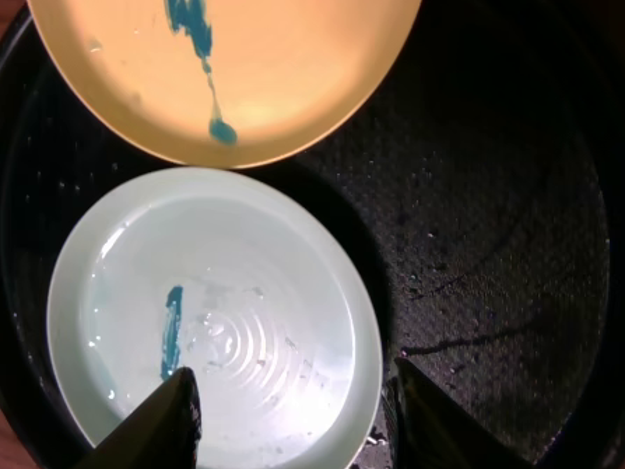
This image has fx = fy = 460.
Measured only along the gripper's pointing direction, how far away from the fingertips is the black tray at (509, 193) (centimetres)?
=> Looks like 11.8 cm.
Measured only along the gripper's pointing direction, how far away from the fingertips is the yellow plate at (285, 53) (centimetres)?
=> Looks like 15.2 cm.
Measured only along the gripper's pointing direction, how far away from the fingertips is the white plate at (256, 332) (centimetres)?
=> Looks like 12.3 cm.
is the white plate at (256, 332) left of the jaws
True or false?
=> true
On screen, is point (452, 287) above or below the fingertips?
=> In the shot, point (452, 287) is above the fingertips.
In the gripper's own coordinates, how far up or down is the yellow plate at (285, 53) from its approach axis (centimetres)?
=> The gripper should go 6.0 cm up.
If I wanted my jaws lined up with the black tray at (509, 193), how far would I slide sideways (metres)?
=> Maybe 0.100 m right.
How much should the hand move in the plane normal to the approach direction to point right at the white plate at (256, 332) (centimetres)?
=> It's 1.4 cm left and 7.5 cm down.
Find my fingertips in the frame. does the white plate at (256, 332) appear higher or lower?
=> In the frame, the white plate at (256, 332) appears higher than the fingertips.
